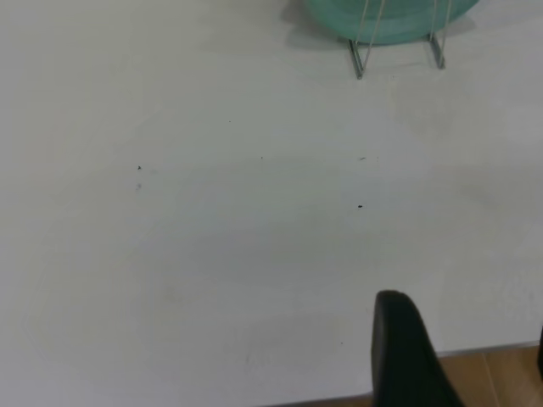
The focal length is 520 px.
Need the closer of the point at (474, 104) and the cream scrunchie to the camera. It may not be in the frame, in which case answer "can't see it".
can't see it
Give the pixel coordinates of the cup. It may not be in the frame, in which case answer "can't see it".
can't see it
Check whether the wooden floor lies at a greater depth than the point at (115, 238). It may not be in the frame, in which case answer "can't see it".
no
